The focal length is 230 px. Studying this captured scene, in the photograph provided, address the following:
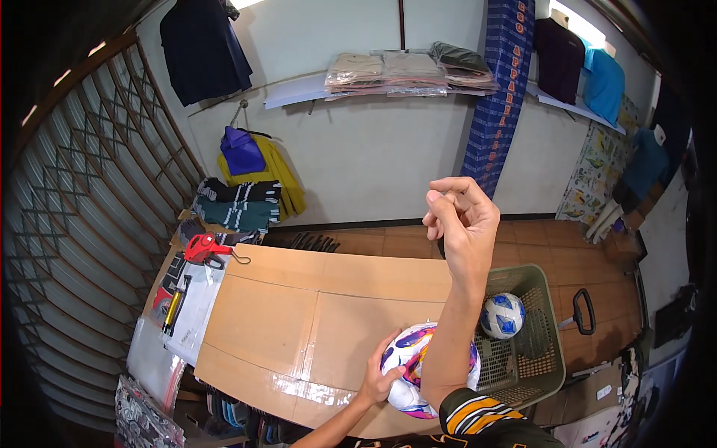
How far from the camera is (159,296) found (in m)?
0.78

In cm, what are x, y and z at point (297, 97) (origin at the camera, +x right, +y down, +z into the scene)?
(-29.1, -68.4, 102.1)

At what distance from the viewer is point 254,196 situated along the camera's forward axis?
1.02m

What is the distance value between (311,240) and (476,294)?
3.031 ft

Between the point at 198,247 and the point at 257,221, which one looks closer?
the point at 198,247

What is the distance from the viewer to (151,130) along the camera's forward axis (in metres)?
1.13

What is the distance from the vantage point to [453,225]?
21.6 cm

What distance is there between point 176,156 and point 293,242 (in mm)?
1461

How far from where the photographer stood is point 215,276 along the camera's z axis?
70.2 cm

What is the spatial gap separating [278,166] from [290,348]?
1160mm

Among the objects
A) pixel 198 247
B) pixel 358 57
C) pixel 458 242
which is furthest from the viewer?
pixel 358 57

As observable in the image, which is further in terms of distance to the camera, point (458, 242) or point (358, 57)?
point (358, 57)

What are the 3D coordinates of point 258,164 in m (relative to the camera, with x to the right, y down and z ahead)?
(-0.589, -0.398, 1.280)

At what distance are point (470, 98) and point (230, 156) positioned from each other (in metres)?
1.56

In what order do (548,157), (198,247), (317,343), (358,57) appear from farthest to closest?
(548,157) > (358,57) > (198,247) > (317,343)

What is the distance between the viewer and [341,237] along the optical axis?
192.1cm

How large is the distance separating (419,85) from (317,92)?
50.5 centimetres

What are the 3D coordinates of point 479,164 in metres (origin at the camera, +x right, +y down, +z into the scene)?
(0.735, -0.383, 1.169)

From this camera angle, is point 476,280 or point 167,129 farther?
point 167,129

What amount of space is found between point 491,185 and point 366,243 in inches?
42.11

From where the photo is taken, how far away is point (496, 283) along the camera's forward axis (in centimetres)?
83.3

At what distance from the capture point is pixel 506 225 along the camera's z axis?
1.74 meters

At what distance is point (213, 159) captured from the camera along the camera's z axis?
1.53 meters
